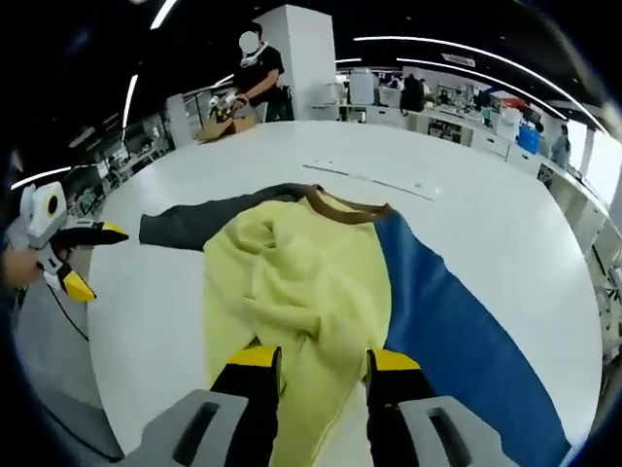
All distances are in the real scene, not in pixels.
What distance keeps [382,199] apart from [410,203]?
4.7 centimetres

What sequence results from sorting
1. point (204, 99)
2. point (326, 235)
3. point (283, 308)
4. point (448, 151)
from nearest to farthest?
point (283, 308) → point (326, 235) → point (448, 151) → point (204, 99)

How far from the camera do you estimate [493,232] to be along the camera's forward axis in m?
0.243

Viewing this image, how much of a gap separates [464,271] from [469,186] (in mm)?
282

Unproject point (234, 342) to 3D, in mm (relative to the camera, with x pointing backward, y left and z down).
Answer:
(-155, 73, 78)

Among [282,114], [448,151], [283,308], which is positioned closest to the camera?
[283,308]

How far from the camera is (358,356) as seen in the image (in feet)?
0.358

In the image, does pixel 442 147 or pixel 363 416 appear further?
pixel 442 147

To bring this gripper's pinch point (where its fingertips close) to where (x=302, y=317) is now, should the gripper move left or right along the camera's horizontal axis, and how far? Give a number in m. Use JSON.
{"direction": "left", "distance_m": 0.023}

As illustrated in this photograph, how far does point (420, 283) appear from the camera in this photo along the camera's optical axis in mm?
192

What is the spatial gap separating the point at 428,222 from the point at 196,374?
1.106 feet

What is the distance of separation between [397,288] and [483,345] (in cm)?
10.9

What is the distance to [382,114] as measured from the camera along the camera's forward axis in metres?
1.694

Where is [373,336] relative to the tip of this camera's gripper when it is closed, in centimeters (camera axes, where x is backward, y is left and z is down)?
(-1.9, -3.0, 0.9)

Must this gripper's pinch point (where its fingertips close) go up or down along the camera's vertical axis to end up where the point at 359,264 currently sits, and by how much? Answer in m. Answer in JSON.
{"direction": "up", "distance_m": 0.044}

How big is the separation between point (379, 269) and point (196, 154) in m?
1.025

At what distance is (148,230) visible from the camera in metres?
0.322

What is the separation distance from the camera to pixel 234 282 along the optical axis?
0.670ft

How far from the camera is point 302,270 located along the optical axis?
169 millimetres

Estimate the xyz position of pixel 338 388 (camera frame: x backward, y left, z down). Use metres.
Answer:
(-0.104, -0.011, 0.081)

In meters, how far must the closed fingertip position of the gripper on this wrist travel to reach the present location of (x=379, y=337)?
0.042

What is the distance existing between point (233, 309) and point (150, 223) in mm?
355

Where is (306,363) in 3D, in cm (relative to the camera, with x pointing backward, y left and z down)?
(-12.5, 0.9, 7.4)

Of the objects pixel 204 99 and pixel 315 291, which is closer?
pixel 315 291

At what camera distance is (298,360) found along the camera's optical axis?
0.128 meters

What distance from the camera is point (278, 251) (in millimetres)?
181

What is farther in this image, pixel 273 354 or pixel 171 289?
pixel 171 289
